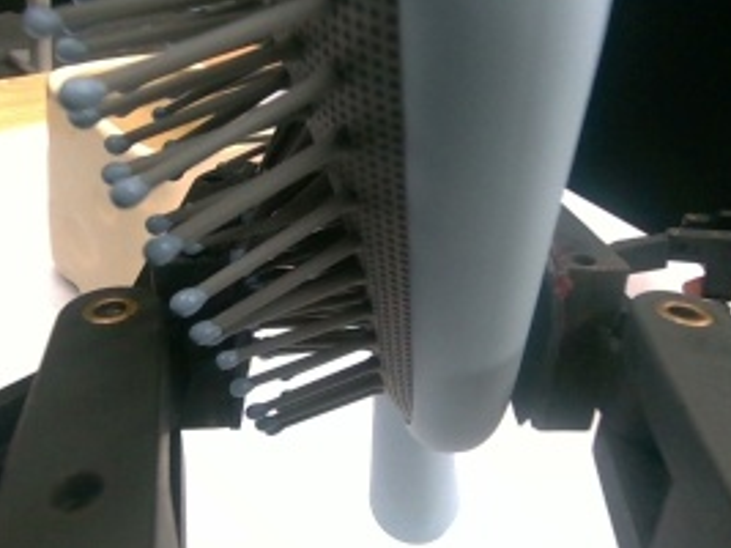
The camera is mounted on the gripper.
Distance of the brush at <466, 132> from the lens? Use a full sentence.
The camera depth at the brush at <466, 132> is 2.2 inches.
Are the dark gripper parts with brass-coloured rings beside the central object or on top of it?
Beside
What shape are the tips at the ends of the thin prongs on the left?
The tips are small and rounded, like little balls.
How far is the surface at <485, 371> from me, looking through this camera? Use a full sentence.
The distance between the lens and the surface at <485, 371> is 3.1 inches.
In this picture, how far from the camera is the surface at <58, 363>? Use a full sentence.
Measured from the camera, the surface at <58, 363> is 2.7 inches away.
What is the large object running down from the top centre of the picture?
It is a hairbrush.
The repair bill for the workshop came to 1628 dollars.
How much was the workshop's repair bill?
1628 dollars
